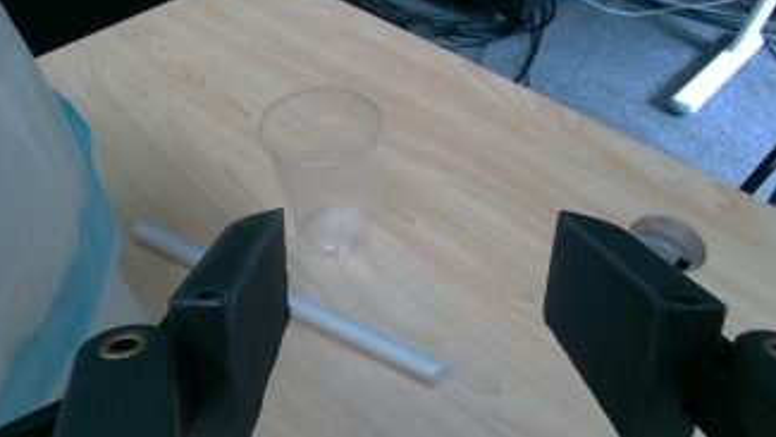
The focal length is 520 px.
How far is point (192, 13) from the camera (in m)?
0.566
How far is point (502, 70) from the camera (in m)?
1.486
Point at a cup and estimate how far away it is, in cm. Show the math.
Position in the image: (321, 125)
Endpoints: (306, 89), (364, 238)
Apparent size = sqrt((364 - 306)**2 + (238 - 89)**2) = 160 px
Actual size ~ 10.3 cm
Distance from the camera = focal length * actual size / apparent size = 520 * 10.3 / 160 = 33.5 cm
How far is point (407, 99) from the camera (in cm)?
46.1
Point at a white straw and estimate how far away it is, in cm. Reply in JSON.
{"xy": [180, 249], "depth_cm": 35.7}
